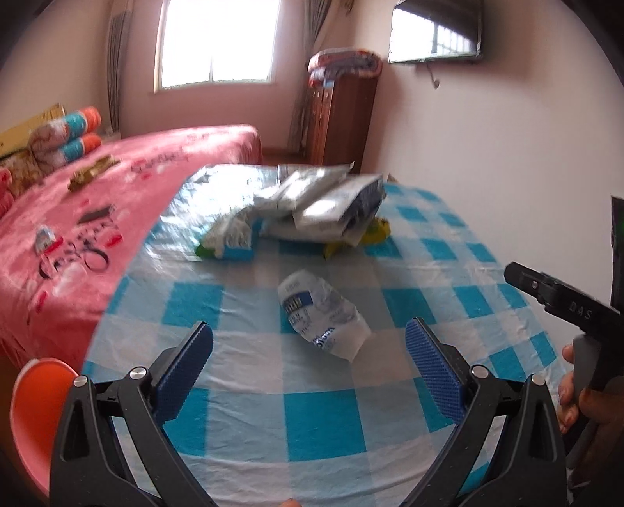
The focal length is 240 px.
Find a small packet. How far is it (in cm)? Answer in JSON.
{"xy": [321, 316], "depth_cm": 20.0}
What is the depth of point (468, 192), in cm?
69.7
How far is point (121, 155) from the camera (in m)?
0.974
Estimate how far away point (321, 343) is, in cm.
18.2
